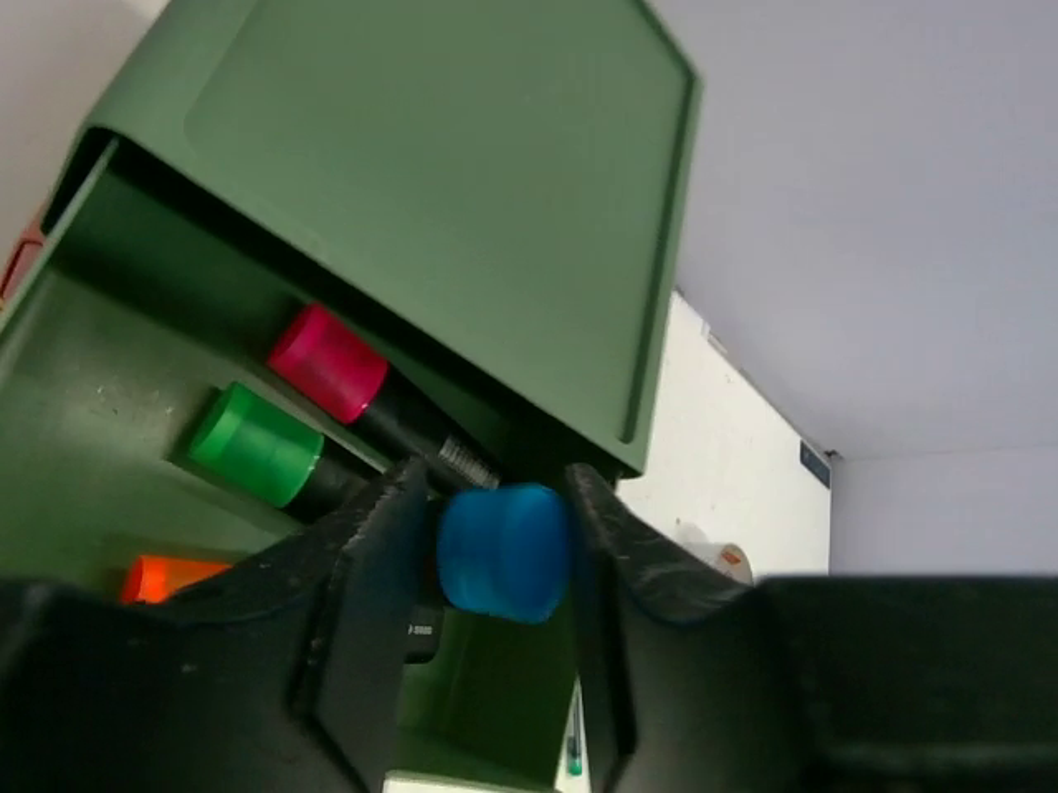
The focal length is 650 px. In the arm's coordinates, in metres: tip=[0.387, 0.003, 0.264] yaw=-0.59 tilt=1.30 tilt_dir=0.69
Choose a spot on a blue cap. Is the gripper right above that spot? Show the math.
Blue cap: at (501, 537)
Where the gripper would land: (319, 505)
Error right in the image ≈ -0.018 m, after correcting for the viewing angle (in raw pixels, the point is right of the landing spot)
Error up in the image ≈ -0.016 m
Image right, in the arm's axes = (cos(yaw), sin(yaw)) = (cos(-0.59), sin(-0.59)) = (0.831, -0.556)
Image up, in the arm's axes = (-sin(yaw), cos(yaw)) = (0.556, 0.831)
Move = error right * image right + error up * image up = -0.018 * (0.831, -0.556) + (-0.016) * (0.556, 0.831) = (-0.024, -0.003) m
Goal = tip + move = (0.387, 0.003) + (-0.024, -0.003) = (0.363, 0.000) m
Length of the move = sqrt((-0.024)^2 + (-0.003)^2) = 0.024 m
Lined up (within 0.02 m)? 0.024 >= 0.02, so no
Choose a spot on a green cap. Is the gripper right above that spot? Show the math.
Green cap: at (248, 441)
Where the gripper would land: (319, 505)
Error right in the image ≈ -0.025 m
Error up in the image ≈ 0.016 m
Image right, in the arm's axes = (cos(yaw), sin(yaw)) = (cos(-0.59), sin(-0.59)) = (0.831, -0.556)
Image up, in the arm's axes = (-sin(yaw), cos(yaw)) = (0.556, 0.831)
Move = error right * image right + error up * image up = -0.025 * (0.831, -0.556) + 0.016 * (0.556, 0.831) = (-0.012, 0.027) m
Goal = tip + move = (0.387, 0.003) + (-0.012, 0.027) = (0.375, 0.030) m
Length of the move = sqrt((-0.012)^2 + 0.027^2) = 0.030 m
Lined up (within 0.02 m)? 0.030 >= 0.02, so no
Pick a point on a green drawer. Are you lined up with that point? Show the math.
Green drawer: at (453, 172)
Where the gripper would land: (319, 505)
Error right in the image ≈ 0.000 m
Error up in the image ≈ 0.090 m
Image right, in the arm's axes = (cos(yaw), sin(yaw)) = (cos(-0.59), sin(-0.59)) = (0.831, -0.556)
Image up, in the arm's axes = (-sin(yaw), cos(yaw)) = (0.556, 0.831)
Move = error right * image right + error up * image up = 0.000 * (0.831, -0.556) + 0.090 * (0.556, 0.831) = (0.050, 0.075) m
Goal = tip + move = (0.387, 0.003) + (0.050, 0.075) = (0.437, 0.078) m
Length of the move = sqrt(0.050^2 + 0.075^2) = 0.090 m
Lined up (within 0.02 m)? 0.090 >= 0.02, so no
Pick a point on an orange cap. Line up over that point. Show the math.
Orange cap: at (156, 577)
Where the gripper would land: (319, 505)
Error right in the image ≈ -0.041 m
Error up in the image ≈ -0.023 m
Image right, in the arm's axes = (cos(yaw), sin(yaw)) = (cos(-0.59), sin(-0.59)) = (0.831, -0.556)
Image up, in the arm's axes = (-sin(yaw), cos(yaw)) = (0.556, 0.831)
Move = error right * image right + error up * image up = -0.041 * (0.831, -0.556) + (-0.023) * (0.556, 0.831) = (-0.047, 0.004) m
Goal = tip + move = (0.387, 0.003) + (-0.047, 0.004) = (0.340, 0.007) m
Length of the move = sqrt((-0.047)^2 + 0.004^2) = 0.047 m
Already lined up (within 0.02 m)? 0.047 >= 0.02, so no
